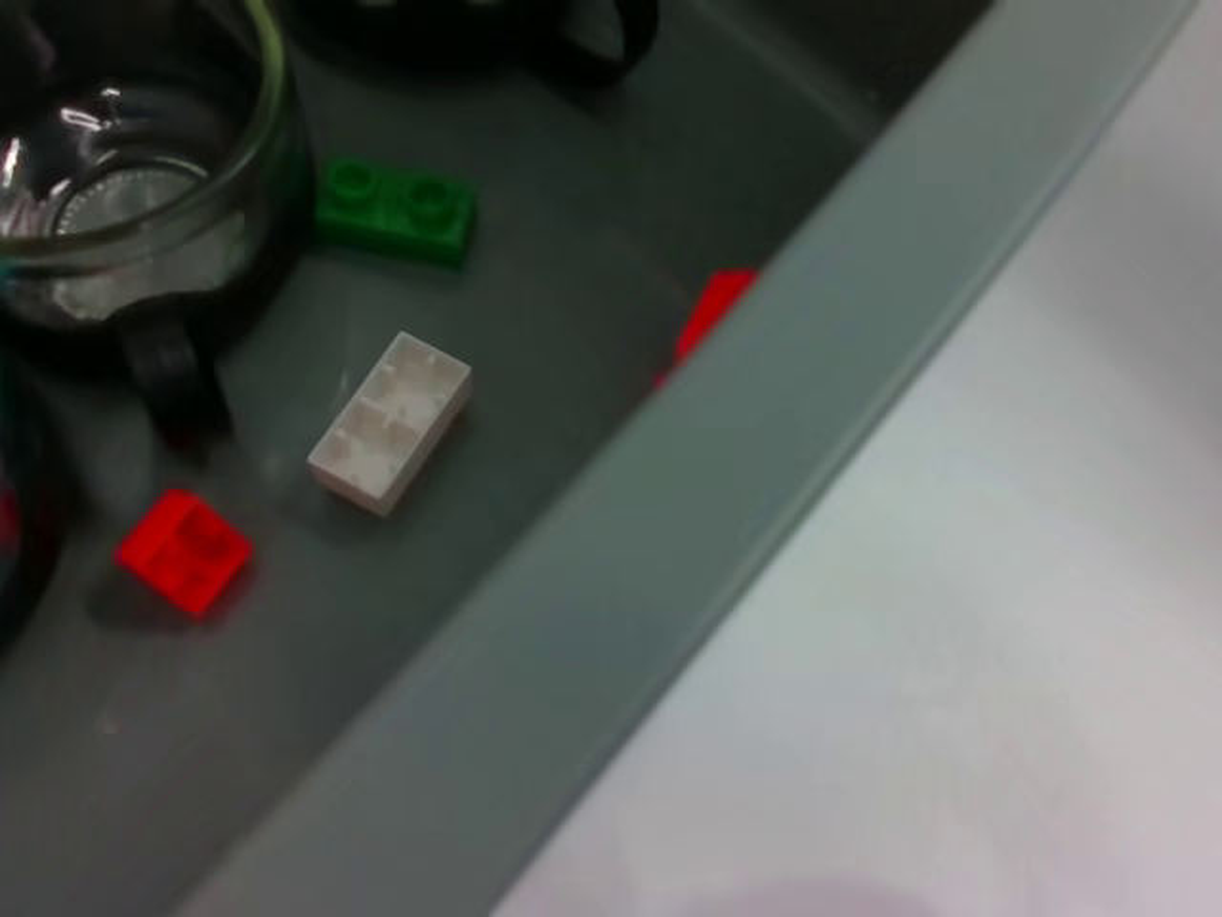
1. Does nudging the white brick at <392, 423> toward the left edge of the picture mean closing in on the red brick at <184, 551> sideways?
[A] no [B] yes
[B] yes
2. Swinging the camera left or right would put the red brick at <184, 551> farther from the centre of view. Which is it?
[A] left [B] right
[B] right
3. Measuring in pixels up from the bottom edge of the photo, is the green brick at <396, 209> at a lesser height than the red brick at <184, 551>?
[A] no [B] yes
[A] no
4. If a crop mistakenly cut the white brick at <392, 423> out of the photo, which half was kept, right or left?
[A] left [B] right
[B] right
